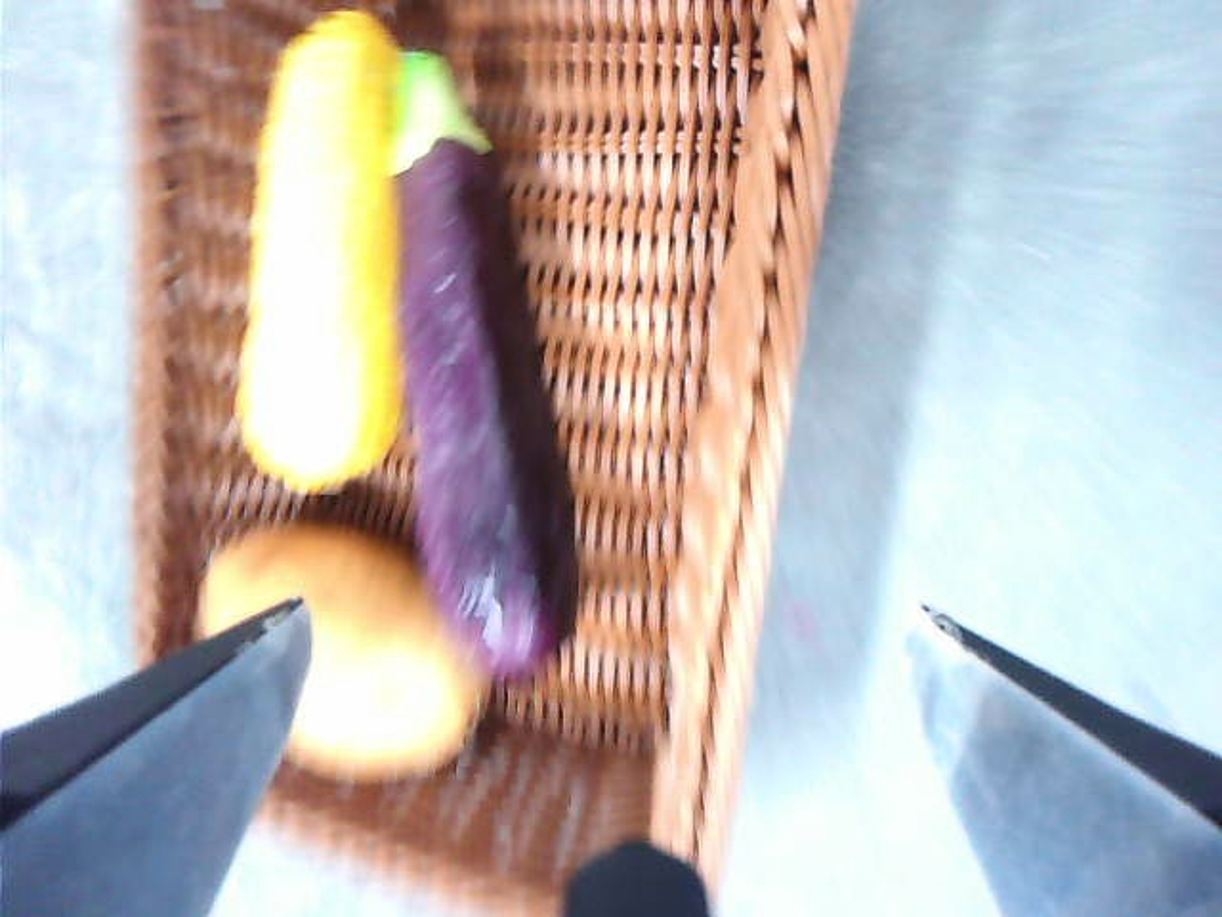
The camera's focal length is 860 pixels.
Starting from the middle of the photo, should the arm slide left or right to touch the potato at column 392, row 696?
Left.
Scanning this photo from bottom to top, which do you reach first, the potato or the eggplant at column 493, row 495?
The potato.
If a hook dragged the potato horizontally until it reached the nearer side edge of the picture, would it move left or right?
Left.
